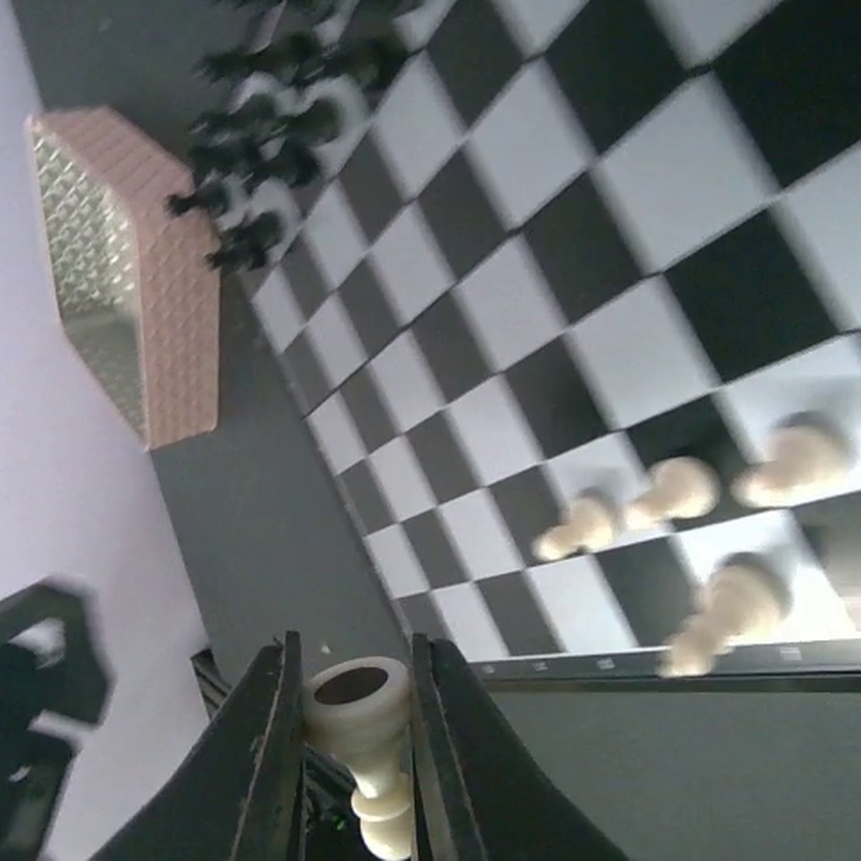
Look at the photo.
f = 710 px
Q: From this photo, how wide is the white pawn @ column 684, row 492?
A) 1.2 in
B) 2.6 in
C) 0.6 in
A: C
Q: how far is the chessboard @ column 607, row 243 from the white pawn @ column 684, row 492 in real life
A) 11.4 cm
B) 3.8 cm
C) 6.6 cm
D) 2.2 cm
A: C
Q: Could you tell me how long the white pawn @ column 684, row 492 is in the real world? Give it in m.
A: 0.020 m.
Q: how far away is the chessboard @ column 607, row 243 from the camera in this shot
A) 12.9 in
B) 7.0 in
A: B
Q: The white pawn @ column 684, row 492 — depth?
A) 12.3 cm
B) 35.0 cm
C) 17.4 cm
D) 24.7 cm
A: C
